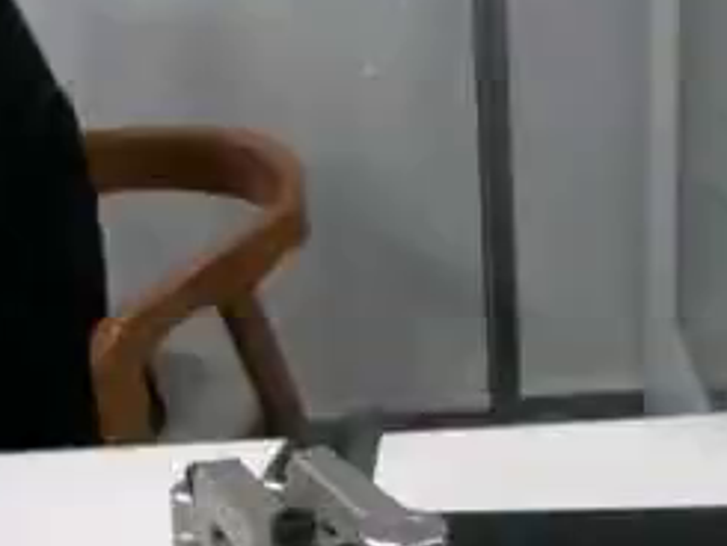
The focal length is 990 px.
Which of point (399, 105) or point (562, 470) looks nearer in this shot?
point (562, 470)

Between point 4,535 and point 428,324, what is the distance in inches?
56.28

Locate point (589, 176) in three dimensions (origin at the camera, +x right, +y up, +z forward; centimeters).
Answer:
(42.5, 18.1, 180.4)

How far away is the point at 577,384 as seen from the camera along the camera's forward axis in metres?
1.958

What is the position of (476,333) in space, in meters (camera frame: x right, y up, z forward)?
(0.228, -0.119, 1.947)

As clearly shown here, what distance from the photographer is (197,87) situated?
1.839m

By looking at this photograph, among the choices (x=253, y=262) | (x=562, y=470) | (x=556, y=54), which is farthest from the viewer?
(x=556, y=54)

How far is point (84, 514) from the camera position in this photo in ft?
1.853

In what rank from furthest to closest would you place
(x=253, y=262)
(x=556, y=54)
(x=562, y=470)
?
1. (x=556, y=54)
2. (x=253, y=262)
3. (x=562, y=470)

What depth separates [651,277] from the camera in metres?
1.792

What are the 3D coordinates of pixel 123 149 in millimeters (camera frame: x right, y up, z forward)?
(-334, 179, 1495)

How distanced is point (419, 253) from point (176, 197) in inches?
18.03

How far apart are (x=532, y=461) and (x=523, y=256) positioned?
52.83 inches

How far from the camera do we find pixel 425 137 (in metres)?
1.823

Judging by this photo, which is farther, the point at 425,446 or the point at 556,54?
the point at 556,54

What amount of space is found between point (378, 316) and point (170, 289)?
37.08 inches

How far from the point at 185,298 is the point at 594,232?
1001mm

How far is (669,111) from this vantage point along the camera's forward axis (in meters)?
1.544

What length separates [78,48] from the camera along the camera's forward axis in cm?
183.8

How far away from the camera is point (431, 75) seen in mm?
1781

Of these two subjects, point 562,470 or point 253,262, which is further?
point 253,262

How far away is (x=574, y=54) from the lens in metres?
1.728

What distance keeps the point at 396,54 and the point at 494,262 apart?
429 mm
